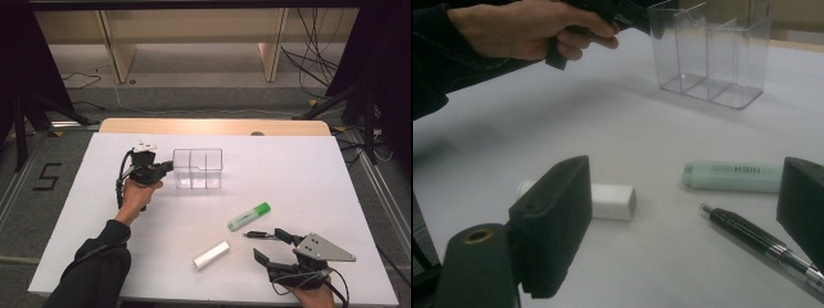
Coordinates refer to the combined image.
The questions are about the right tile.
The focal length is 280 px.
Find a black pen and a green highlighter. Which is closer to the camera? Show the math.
Black pen: at (760, 241), depth ≈ 17.3 cm
Green highlighter: at (734, 176), depth ≈ 21.4 cm
Comparison: 17.3 < 21.4
Closer: black pen
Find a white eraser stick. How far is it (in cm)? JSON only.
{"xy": [612, 201], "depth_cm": 20.0}
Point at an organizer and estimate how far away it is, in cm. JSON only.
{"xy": [708, 58], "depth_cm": 29.9}
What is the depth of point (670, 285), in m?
0.167
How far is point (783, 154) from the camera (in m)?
0.248
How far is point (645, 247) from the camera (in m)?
0.190
